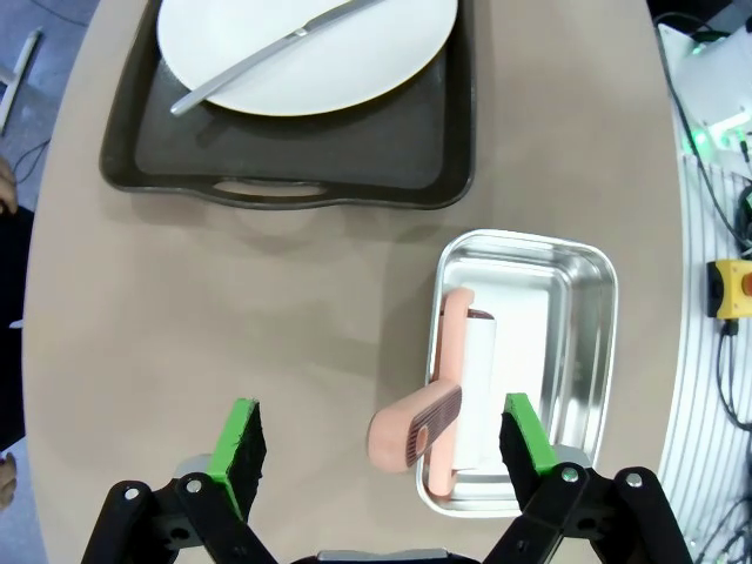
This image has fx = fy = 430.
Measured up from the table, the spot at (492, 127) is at 0.000 metres.
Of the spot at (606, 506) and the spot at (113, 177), the spot at (606, 506) is higher.
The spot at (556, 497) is 0.212 metres above the table.
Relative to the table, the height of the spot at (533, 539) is 0.223 metres.
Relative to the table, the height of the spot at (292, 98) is 0.020 metres.
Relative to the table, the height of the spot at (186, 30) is 0.021 metres.
